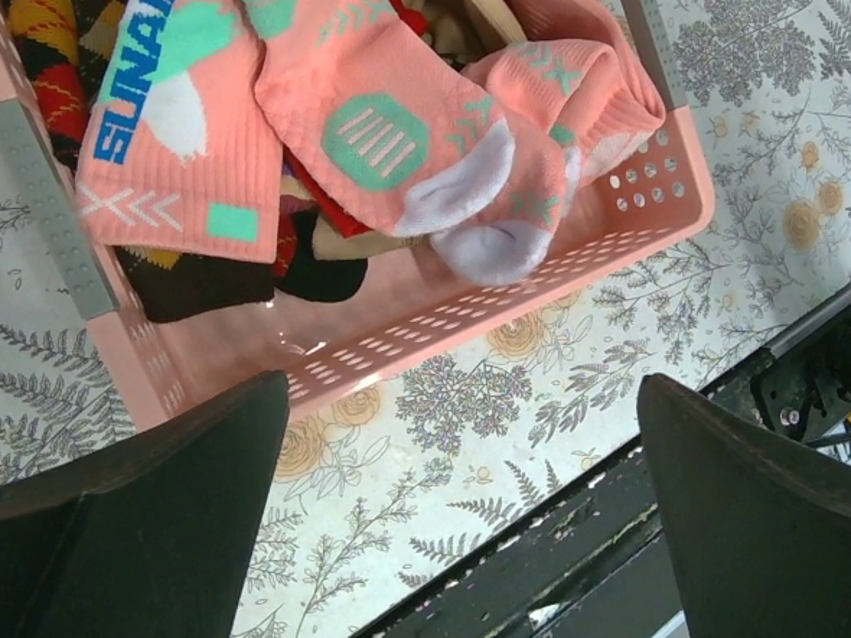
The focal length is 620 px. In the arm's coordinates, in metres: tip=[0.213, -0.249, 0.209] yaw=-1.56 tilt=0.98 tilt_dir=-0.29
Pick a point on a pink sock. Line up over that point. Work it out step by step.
Pink sock: at (387, 124)
Where the gripper would land: (331, 356)
Offset right in the image ~ 0.021 m
Offset up in the image ~ 0.111 m
Image right, in the arm's axes = (cos(yaw), sin(yaw)) = (cos(-1.56), sin(-1.56)) = (0.011, -1.000)
Image up, in the arm's axes = (-sin(yaw), cos(yaw)) = (1.000, 0.011)
Move = offset right * image right + offset up * image up = 0.021 * (0.011, -1.000) + 0.111 * (1.000, 0.011) = (0.111, -0.020) m
Goal = tip + move = (0.213, -0.249) + (0.111, -0.020) = (0.324, -0.269) m
Length of the move = sqrt(0.111**2 + (-0.020)**2) = 0.113 m
Lined up before the move (within 0.02 m)? 0.113 >= 0.02, so no
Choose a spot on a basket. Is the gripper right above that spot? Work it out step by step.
Basket: at (633, 198)
Where the gripper would land: (331, 356)
Offset right in the image ~ 0.178 m
Offset up in the image ~ 0.092 m
Image right, in the arm's axes = (cos(yaw), sin(yaw)) = (cos(-1.56), sin(-1.56)) = (0.011, -1.000)
Image up, in the arm's axes = (-sin(yaw), cos(yaw)) = (1.000, 0.011)
Move = offset right * image right + offset up * image up = 0.178 * (0.011, -1.000) + 0.092 * (1.000, 0.011) = (0.094, -0.177) m
Goal = tip + move = (0.213, -0.249) + (0.094, -0.177) = (0.307, -0.426) m
Length of the move = sqrt(0.094**2 + (-0.177)**2) = 0.200 m
Lined up (within 0.02 m)? 0.200 >= 0.02, so no
